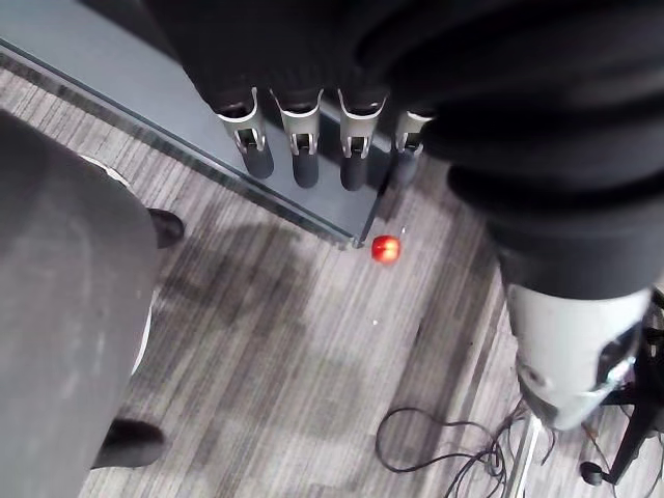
1. distance the point at (576, 269) and the point at (503, 209)
Use mm. Roughly is fine. Just the number.
29
2. So which is further, the point at (576, 269) or the point at (398, 445)?
point at (398, 445)
3. So how far away from us is the point at (390, 369) in this picture, in mm? Roughly is fine. Just the number.
723
